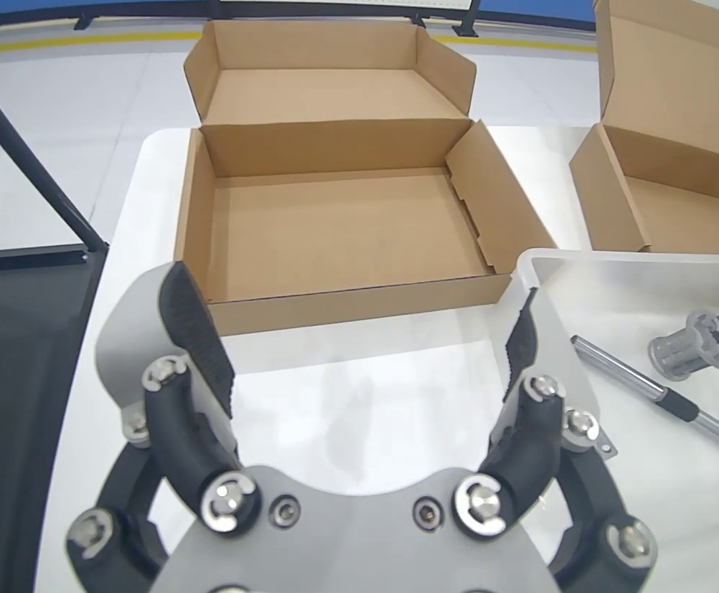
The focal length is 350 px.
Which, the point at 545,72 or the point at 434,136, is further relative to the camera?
the point at 545,72

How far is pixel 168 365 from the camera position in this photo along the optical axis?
0.080 meters

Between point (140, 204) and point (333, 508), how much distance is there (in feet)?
1.358

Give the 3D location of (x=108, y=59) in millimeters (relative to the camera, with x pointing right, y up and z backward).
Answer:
(-1190, 1126, -1422)

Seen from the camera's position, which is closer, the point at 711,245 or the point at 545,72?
the point at 711,245

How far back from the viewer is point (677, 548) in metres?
0.268

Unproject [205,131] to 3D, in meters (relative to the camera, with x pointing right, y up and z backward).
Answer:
(-0.166, 0.178, -0.346)

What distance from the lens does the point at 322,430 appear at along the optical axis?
278 mm

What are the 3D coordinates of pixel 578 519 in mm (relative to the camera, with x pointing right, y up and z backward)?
(49, -50, -79)

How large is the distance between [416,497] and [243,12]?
2201 mm

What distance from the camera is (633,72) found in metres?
0.446

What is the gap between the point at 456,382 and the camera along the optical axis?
1.022ft

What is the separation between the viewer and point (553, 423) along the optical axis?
78 millimetres

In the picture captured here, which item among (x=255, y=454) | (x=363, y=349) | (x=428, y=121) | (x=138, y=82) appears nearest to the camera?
(x=255, y=454)

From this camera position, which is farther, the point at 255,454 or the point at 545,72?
the point at 545,72

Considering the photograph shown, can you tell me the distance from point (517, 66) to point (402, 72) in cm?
184.3

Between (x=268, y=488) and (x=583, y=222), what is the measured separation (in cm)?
49.0

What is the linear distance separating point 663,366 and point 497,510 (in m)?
0.389

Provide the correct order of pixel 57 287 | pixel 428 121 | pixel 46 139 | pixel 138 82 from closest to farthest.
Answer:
pixel 428 121
pixel 57 287
pixel 46 139
pixel 138 82

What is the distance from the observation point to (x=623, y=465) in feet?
0.976

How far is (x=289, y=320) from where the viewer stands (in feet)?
0.987

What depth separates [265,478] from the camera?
0.067 meters

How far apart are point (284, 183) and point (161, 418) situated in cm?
36.9
